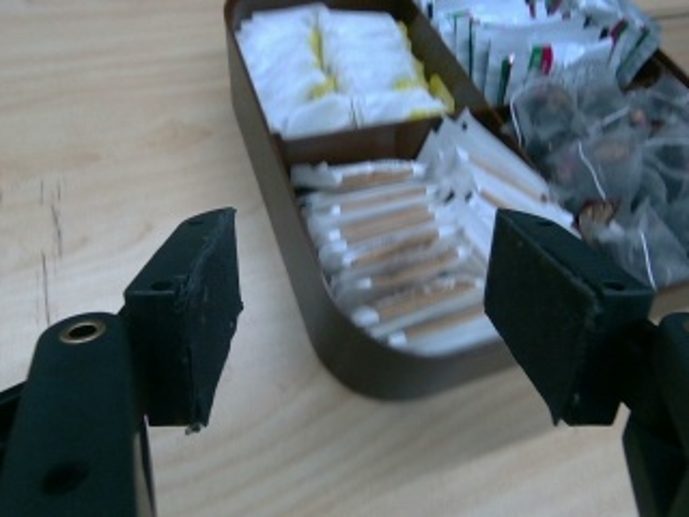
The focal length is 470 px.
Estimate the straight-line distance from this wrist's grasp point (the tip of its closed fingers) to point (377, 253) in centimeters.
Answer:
9.1

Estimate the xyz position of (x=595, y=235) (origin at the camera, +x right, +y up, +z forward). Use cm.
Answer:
(11.3, 1.0, 21.4)

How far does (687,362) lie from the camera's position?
0.07m

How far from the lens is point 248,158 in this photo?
28.6 centimetres

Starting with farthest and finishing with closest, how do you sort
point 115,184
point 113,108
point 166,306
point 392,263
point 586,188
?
point 113,108
point 115,184
point 586,188
point 392,263
point 166,306

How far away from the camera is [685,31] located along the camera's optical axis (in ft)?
1.41

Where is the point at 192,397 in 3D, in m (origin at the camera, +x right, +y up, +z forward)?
(-0.026, -0.024, 0.080)

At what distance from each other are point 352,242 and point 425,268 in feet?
0.11

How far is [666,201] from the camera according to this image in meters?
0.23

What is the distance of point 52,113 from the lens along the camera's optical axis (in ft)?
0.94

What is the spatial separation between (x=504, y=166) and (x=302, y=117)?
0.11 meters

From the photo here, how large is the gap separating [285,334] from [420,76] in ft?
0.61

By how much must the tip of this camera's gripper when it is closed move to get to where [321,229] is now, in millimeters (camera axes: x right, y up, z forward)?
(-12, 8, 93)

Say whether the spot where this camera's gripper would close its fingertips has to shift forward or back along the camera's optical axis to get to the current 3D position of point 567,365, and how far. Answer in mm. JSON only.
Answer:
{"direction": "back", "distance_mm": 25}

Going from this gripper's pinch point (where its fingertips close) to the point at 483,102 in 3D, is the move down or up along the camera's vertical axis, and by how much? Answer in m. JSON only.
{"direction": "up", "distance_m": 0.082}

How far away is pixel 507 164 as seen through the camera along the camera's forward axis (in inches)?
9.22

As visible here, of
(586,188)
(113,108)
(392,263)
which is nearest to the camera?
(392,263)

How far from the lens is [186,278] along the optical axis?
0.256ft

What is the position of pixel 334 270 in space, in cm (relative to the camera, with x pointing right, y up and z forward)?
(-0.4, -0.5, 19.2)

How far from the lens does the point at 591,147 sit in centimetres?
23.2

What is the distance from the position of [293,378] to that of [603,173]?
0.572ft

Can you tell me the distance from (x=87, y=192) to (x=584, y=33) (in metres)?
0.31

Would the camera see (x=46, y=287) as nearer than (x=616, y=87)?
Yes

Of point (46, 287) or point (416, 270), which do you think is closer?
point (416, 270)

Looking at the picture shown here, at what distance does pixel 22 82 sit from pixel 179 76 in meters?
0.10

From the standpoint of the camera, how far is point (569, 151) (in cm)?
23.2

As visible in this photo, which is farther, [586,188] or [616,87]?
[616,87]
